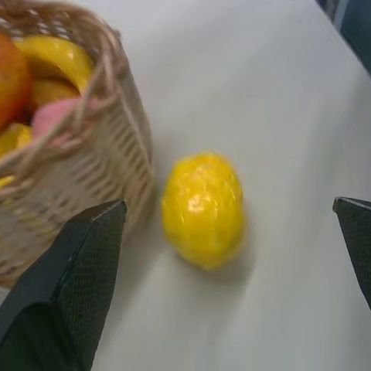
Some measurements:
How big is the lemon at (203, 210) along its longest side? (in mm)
73 millimeters
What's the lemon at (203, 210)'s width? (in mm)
50 millimeters
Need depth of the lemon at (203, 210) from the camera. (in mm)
172 millimeters
